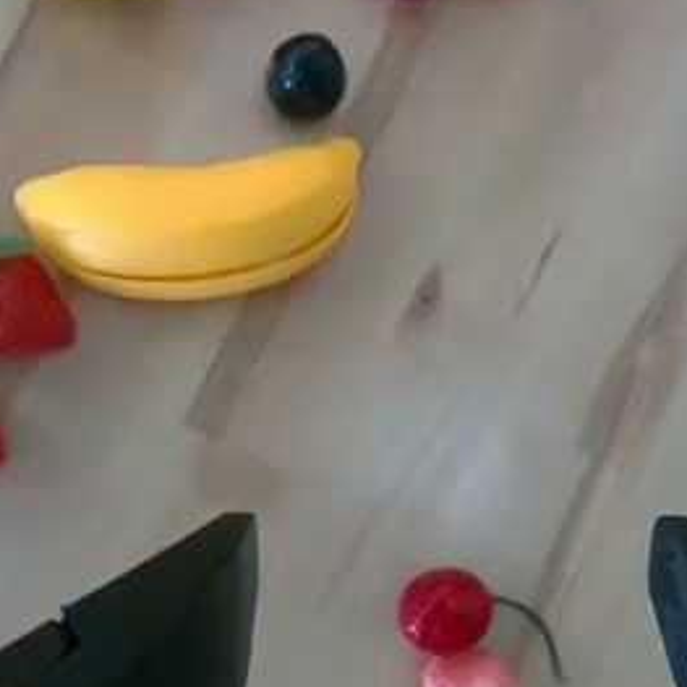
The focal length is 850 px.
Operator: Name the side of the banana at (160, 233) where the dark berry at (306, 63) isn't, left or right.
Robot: left
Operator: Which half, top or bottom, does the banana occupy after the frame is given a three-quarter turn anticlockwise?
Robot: top
